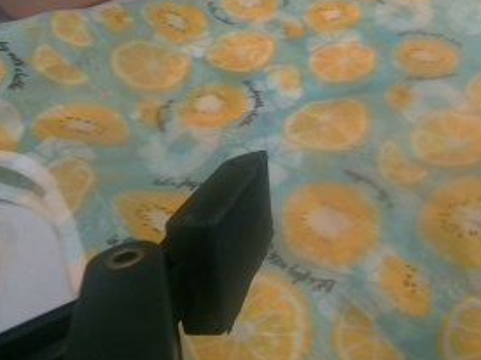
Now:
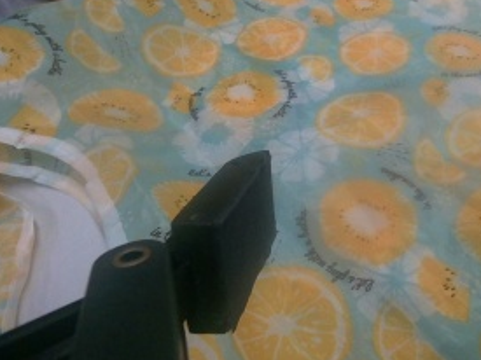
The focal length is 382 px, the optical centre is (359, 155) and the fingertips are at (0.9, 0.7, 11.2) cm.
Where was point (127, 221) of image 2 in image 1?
[84, 230]
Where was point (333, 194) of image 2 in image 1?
[296, 198]
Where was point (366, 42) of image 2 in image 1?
[333, 52]
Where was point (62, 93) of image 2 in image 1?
[24, 107]
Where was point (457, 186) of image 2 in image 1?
[419, 184]
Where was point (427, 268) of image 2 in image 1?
[388, 266]
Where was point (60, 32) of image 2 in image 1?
[24, 48]
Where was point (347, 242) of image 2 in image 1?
[308, 243]
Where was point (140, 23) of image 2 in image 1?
[108, 38]
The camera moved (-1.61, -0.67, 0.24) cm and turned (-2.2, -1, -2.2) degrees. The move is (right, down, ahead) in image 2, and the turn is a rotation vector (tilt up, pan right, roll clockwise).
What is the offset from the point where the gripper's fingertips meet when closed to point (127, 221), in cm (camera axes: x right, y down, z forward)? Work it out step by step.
In image 1: (84, 230)
Lens distortion: small
Without the rotation = (84, 230) rotated by (2.2, 1, 2.2) degrees = (93, 204)
Shift in x = 93 - 127 = -34 px
Pixels from centre = 93 - 359 = -266 px
Depth = (focal length * move right - pixels from centre * move ahead) / shift = (382 * (-1.61) - (-266) * 0.24) / (-34) = (-615.02 - (-63.84)) / (-34) = -551.18 / (-34) = 16.2 cm
Right of the camera = (x - centre x) * depth / focal length = (127 - 359) * 16.2 / 382 = -9.8 cm
Down from the camera = (y - centre y) * depth / focal length = (221 - 155) * 16.2 / 382 = 2.8 cm
Offset = (right, down, depth) - fingertips = (-9.8, 2.8, 16.2) - (0.9, 0.7, 11.2) = (-10.7, 2.1, 5.0) cm
Between the fingers? no
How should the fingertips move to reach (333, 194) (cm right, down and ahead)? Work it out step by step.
In image 1: (296, 198)
Lens distortion: small
Without the rotation = (296, 198) rotated by (2.2, 1, 2.2) degrees = (302, 181)
Shift in x = 302 - 333 = -31 px
Pixels from centre = 302 - 359 = -57 px
Depth = (focal length * move right - pixels from centre * move ahead) / shift = (382 * (-1.61) - (-57) * 0.24) / (-31) = (-615.02 - (-13.68)) / (-31) = -601.34 / (-31) = 19.4 cm
Right of the camera = (x - centre x) * depth / focal length = (333 - 359) * 19.4 / 382 = -1.3 cm
Down from the camera = (y - centre y) * depth / focal length = (194 - 155) * 19.4 / 382 = 2.0 cm
Offset = (right, down, depth) - fingertips = (-1.3, 2.0, 19.4) - (0.9, 0.7, 11.2) = (-2.2, 1.3, 8.2) cm
Between the fingers? no
